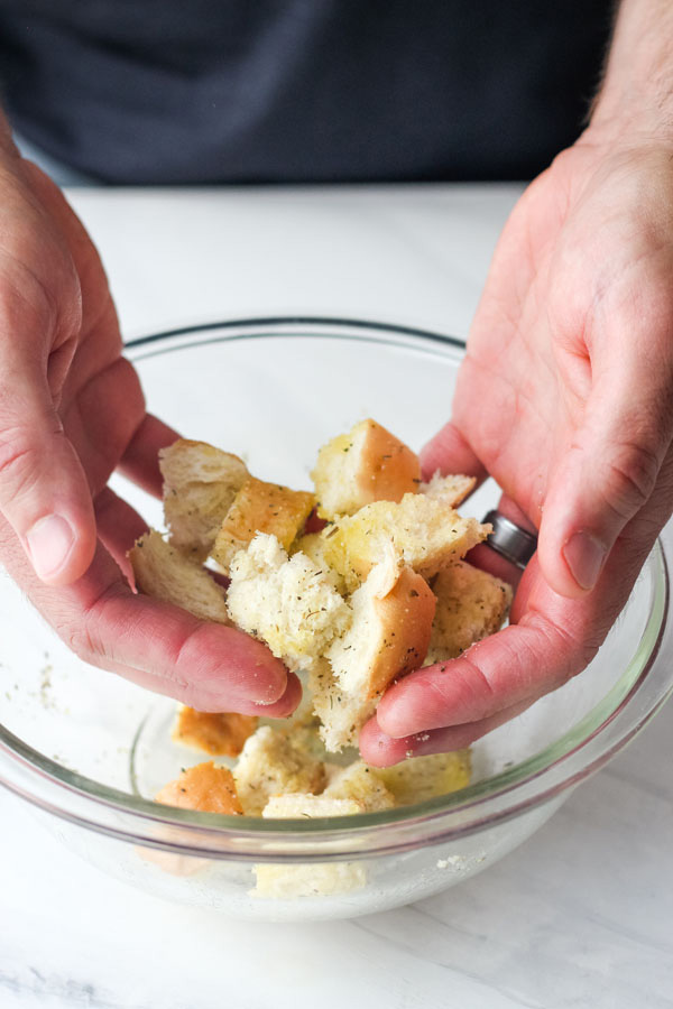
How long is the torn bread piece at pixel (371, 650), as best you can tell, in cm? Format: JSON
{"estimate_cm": 4.4}

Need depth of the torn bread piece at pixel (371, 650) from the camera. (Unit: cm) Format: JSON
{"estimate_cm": 35.2}

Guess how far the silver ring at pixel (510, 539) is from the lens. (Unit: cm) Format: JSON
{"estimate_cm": 43.3}

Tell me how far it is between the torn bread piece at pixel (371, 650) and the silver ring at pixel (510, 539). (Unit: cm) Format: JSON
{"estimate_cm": 9.4}

